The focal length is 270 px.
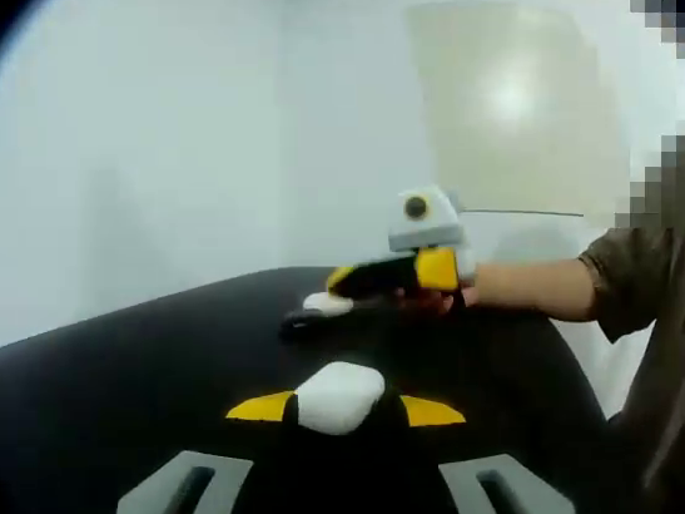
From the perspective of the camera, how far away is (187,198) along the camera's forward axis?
1.846 feet

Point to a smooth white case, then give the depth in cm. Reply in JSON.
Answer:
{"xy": [338, 396], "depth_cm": 9.6}

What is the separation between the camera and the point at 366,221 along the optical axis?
74.6cm

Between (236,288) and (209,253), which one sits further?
(209,253)

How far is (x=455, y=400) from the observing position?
14.0cm

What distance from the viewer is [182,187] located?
546 millimetres

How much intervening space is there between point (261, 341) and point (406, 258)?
170 millimetres

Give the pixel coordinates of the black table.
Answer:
(102, 391)

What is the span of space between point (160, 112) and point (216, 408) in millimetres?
647

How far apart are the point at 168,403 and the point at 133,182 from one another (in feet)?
1.678

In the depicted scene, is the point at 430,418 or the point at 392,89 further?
the point at 392,89

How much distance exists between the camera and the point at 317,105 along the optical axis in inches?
29.82

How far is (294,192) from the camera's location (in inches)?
32.92

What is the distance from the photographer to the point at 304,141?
0.795 metres

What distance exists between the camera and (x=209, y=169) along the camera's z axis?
61.3 cm

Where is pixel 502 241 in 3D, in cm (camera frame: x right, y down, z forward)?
(40.5, -4.5, 58.4)

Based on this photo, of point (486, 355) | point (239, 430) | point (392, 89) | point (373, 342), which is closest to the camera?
point (239, 430)

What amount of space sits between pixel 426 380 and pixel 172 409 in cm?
18.4

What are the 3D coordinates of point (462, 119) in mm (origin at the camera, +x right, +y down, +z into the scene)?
(312, -365, 578)
